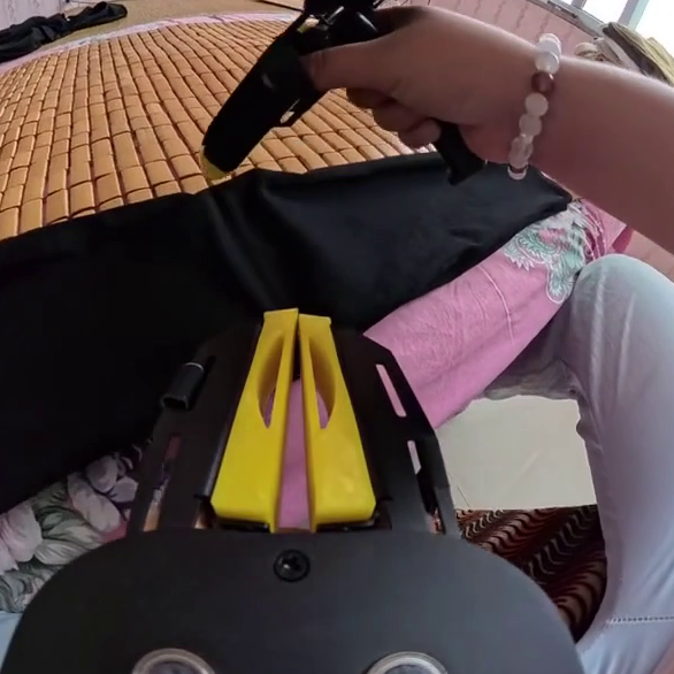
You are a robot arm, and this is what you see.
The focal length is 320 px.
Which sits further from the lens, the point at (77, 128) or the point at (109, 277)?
The point at (77, 128)
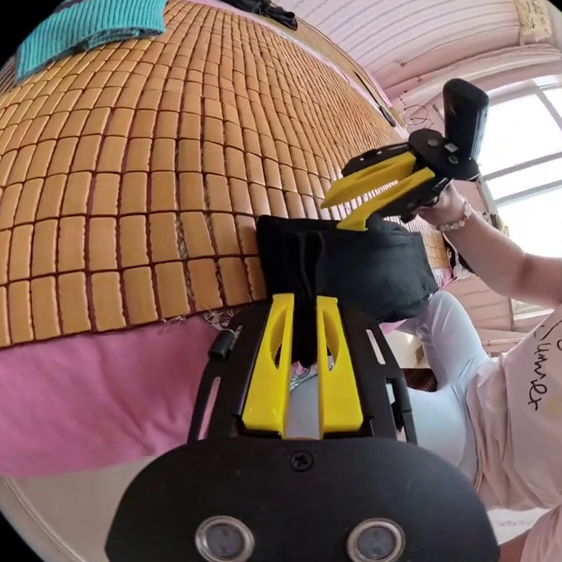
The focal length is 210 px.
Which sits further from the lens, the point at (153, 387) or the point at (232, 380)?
The point at (153, 387)
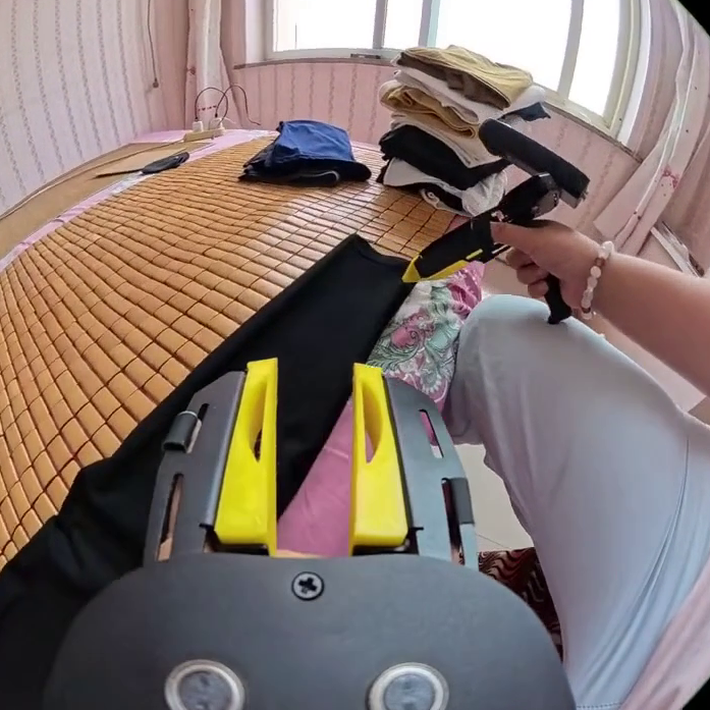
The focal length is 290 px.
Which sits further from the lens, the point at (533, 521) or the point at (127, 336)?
The point at (127, 336)
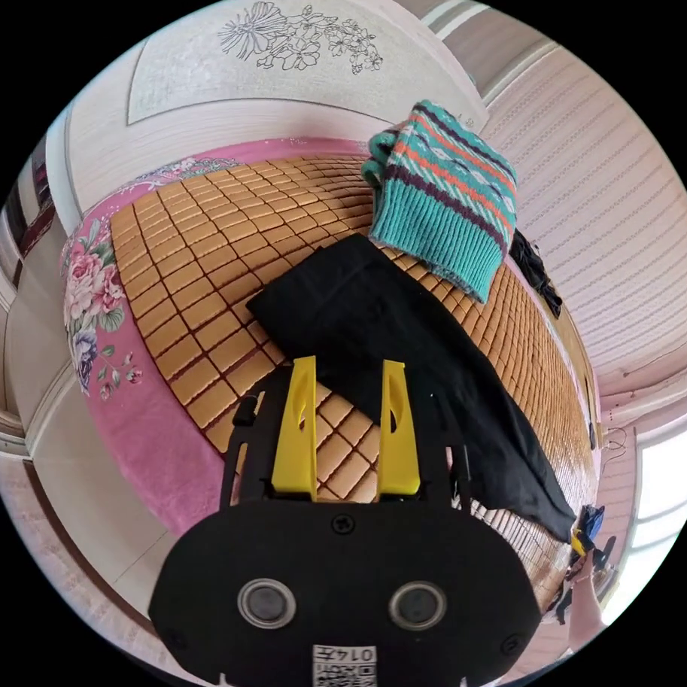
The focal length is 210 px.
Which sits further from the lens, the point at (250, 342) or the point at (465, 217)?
The point at (465, 217)
